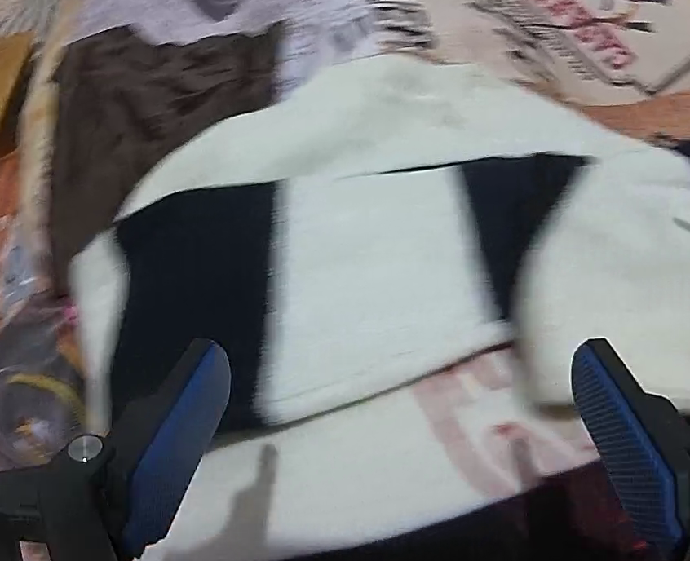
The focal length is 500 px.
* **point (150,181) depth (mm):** 287
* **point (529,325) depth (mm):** 201
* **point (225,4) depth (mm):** 531
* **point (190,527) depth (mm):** 179
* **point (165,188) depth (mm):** 282
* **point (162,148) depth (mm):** 333
